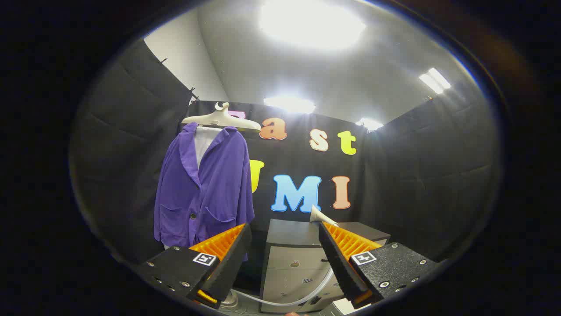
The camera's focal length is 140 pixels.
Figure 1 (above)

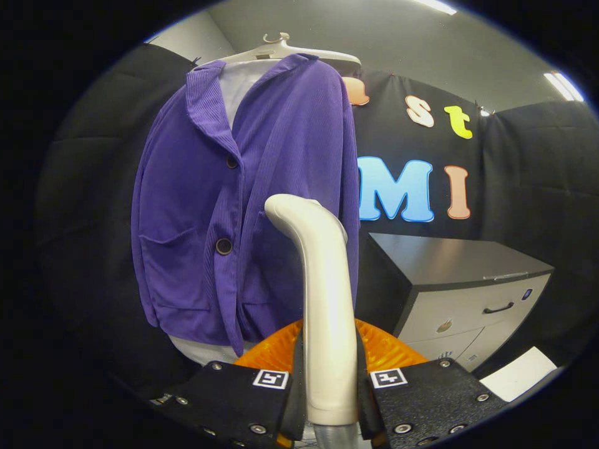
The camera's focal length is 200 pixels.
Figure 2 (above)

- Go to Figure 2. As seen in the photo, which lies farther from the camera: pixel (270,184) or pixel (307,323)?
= pixel (270,184)
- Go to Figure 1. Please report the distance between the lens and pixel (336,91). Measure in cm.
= 228.8
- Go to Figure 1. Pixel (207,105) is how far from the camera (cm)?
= 113.0
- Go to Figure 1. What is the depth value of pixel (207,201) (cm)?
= 40.6
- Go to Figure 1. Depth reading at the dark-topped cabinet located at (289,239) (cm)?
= 45.0
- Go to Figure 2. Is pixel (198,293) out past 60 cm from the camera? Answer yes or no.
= No
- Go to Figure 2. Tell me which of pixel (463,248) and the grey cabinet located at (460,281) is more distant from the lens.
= pixel (463,248)
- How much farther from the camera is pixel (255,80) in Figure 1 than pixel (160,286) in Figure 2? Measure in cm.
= 200.7
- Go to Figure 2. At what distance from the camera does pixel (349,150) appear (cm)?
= 28.4
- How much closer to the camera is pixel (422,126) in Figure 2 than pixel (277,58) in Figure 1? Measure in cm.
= 92.4
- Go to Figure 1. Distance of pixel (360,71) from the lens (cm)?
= 163.0
